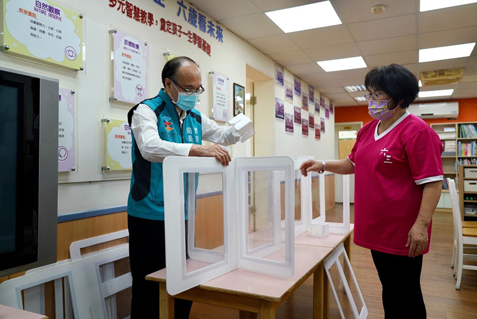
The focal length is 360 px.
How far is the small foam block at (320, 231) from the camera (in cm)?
241.8
